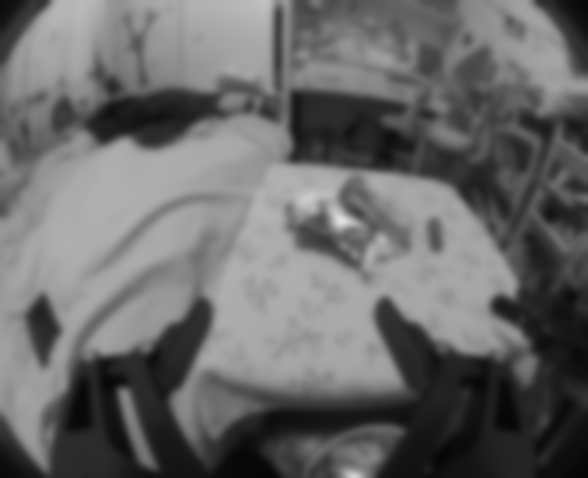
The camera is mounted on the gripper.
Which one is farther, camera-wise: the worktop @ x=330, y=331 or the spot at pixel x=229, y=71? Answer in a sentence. The spot at pixel x=229, y=71 is deeper.
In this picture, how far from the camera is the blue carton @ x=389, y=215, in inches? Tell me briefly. Depth: 12.1in.
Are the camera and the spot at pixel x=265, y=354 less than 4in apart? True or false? false
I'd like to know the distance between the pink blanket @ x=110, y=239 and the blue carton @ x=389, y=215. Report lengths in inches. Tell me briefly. Approximately 15.4in.
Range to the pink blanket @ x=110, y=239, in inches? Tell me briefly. About 9.0in.
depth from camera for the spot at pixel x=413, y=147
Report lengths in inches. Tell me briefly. Estimated at 58.1in.
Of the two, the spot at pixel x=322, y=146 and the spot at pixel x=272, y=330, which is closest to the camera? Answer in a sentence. Pretty sure it's the spot at pixel x=272, y=330.
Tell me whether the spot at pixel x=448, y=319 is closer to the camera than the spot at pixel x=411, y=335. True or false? false
